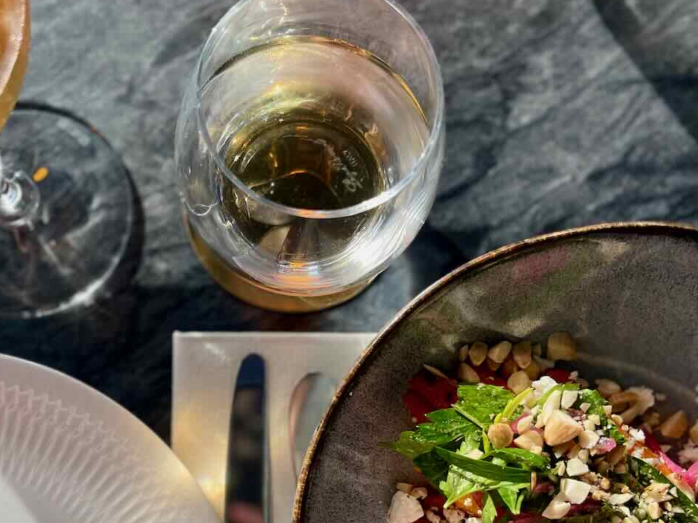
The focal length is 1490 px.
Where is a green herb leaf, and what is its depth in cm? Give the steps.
Location: (484, 469)
Edges: (436, 451), (529, 481)
Size in the image = √((529 - 436)² + (481 - 451)²) = 98 px
Real size ≈ 3.0 cm
Distance from the camera = focal length · real size / size in the image = 1490 · 3.0 / 98 = 45.6 cm
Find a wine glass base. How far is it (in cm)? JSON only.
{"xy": [56, 230], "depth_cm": 52.8}
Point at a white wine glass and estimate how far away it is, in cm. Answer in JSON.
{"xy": [310, 143], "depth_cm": 48.6}
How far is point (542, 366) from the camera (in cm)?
48.9
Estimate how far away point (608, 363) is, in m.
0.495
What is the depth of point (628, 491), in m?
0.457
